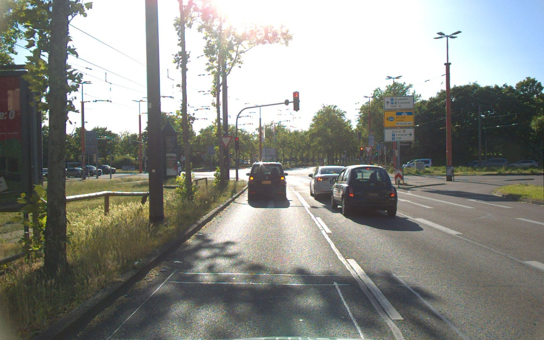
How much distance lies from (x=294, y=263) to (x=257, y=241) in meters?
2.25

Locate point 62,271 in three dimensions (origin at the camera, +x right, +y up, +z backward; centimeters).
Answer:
(-218, -101, -466)

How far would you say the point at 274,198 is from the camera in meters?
21.0

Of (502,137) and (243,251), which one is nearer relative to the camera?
(243,251)

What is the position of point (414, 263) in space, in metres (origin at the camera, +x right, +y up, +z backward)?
(2.18, -1.45, -7.22)

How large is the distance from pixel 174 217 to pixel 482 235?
7.26 m

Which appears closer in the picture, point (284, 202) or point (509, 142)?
point (284, 202)

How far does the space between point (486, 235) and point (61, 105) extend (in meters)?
8.84

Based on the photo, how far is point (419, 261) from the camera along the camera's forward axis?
24.5ft

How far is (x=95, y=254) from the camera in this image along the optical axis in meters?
6.16

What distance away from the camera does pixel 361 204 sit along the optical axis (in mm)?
13685

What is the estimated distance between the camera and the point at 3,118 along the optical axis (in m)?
6.46

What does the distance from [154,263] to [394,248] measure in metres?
4.44

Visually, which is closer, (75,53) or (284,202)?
(75,53)

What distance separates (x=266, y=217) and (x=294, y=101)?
53.8 feet

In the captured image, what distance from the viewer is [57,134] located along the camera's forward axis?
543 cm

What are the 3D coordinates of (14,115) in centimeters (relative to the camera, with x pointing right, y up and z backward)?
(-370, 70, -647)

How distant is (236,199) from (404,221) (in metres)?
9.08

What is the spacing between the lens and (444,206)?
655 inches

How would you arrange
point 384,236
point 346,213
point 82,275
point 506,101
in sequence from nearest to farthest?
point 82,275 < point 384,236 < point 346,213 < point 506,101

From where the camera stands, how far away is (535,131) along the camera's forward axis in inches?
2894

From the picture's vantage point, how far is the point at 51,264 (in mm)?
5526

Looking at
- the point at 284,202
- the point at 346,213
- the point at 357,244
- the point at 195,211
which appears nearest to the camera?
the point at 357,244
